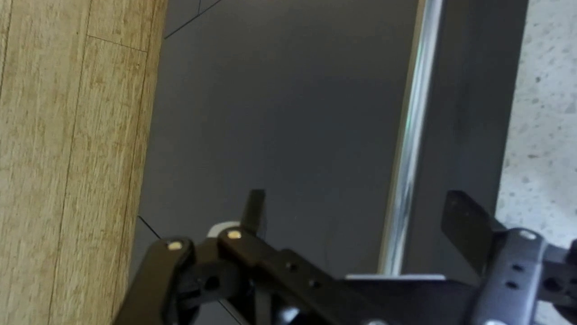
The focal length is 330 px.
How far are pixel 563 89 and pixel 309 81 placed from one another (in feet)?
0.658

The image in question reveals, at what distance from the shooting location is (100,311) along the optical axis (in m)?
0.837

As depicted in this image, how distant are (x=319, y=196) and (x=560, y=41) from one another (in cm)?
18.4

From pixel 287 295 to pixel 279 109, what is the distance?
27.8cm

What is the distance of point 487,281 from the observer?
0.277 ft

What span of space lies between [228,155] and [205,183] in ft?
0.253

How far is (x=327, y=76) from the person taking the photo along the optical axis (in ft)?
0.956

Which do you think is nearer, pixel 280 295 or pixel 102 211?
pixel 280 295

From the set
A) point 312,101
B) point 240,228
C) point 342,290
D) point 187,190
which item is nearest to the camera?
point 342,290

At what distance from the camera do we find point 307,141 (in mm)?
303

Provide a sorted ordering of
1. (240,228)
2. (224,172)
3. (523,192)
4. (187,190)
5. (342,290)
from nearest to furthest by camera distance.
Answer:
(342,290) → (240,228) → (523,192) → (224,172) → (187,190)

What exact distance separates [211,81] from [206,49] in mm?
69

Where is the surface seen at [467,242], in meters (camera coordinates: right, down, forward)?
(0.073, 0.033, 0.138)

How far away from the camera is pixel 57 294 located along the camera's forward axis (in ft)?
2.562

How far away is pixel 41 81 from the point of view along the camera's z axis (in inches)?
28.59

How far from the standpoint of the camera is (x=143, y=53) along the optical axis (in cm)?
83.6

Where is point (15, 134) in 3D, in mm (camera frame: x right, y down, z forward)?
(-592, -63, 711)

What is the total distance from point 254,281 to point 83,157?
0.841m

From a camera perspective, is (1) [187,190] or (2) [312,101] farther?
(1) [187,190]

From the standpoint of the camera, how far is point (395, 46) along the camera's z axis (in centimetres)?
23.3

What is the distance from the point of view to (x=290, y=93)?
332 millimetres

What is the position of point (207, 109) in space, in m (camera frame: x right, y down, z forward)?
(-0.128, -0.083, 0.509)

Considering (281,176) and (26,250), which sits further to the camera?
(26,250)
